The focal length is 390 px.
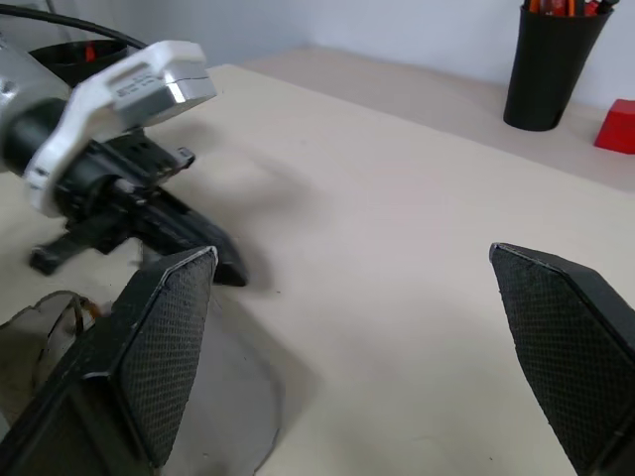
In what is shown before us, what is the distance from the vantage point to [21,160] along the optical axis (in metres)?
0.22

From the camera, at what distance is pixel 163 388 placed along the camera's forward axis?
70 mm

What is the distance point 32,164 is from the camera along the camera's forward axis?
7.99 inches

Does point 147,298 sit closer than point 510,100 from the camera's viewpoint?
Yes

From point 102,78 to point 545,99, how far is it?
448mm

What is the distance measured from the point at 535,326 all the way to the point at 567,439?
0.02 meters

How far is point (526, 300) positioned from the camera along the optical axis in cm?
8.5

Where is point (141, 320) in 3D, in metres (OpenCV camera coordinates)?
(-0.028, 0.014, 0.064)

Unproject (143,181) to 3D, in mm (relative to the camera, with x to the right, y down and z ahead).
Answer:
(-92, -30, 215)

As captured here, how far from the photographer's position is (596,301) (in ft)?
0.22

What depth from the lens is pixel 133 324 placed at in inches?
2.48

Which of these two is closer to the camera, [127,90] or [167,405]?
[167,405]

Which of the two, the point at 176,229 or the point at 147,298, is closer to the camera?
the point at 147,298

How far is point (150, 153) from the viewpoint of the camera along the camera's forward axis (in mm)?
232

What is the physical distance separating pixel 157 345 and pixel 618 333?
7.5 centimetres

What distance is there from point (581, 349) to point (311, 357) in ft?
0.52

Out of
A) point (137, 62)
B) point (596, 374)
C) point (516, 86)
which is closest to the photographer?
point (596, 374)

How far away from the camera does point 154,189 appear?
0.746 feet

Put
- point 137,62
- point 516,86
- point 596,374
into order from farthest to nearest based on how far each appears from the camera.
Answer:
1. point 516,86
2. point 137,62
3. point 596,374

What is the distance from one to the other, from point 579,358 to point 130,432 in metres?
0.08

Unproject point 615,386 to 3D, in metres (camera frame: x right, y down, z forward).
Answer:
(0.048, 0.024, 0.060)

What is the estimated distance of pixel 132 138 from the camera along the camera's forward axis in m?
0.23

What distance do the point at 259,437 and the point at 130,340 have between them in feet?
0.47
